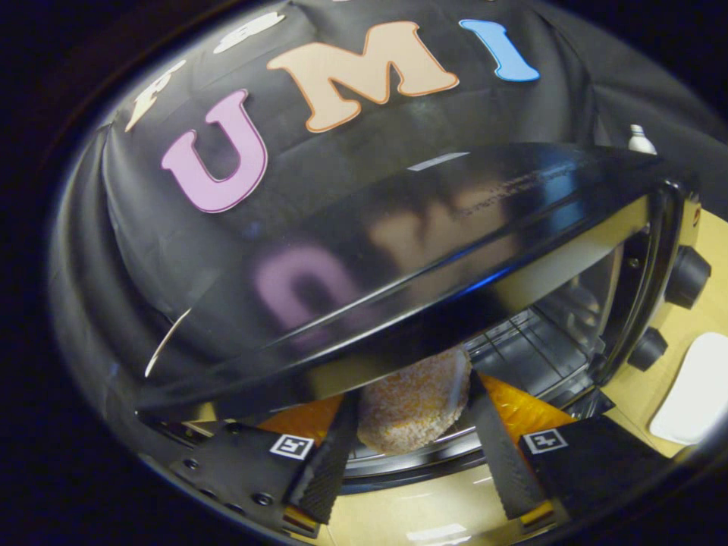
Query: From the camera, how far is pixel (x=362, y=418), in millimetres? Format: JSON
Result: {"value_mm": 107}
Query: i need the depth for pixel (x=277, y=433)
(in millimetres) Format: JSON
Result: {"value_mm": 70}
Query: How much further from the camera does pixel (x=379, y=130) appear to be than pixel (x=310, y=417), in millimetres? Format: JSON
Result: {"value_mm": 342}
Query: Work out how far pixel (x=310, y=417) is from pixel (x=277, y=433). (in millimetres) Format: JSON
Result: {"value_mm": 21}
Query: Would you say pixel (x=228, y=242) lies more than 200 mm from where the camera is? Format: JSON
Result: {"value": true}
